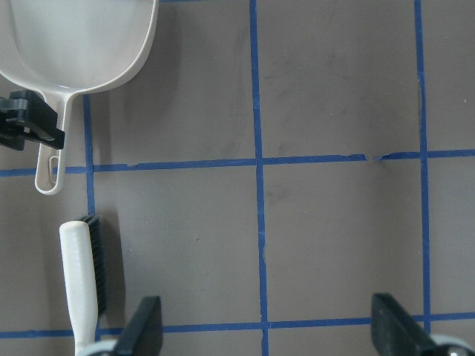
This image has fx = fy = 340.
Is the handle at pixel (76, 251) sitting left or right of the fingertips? left
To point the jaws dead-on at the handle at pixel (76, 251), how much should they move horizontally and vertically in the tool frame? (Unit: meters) 0.222 m to the left / 0.063 m down
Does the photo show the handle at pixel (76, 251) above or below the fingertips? above
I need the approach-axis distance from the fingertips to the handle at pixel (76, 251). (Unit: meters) 0.278 m
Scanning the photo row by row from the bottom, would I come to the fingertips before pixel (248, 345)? no
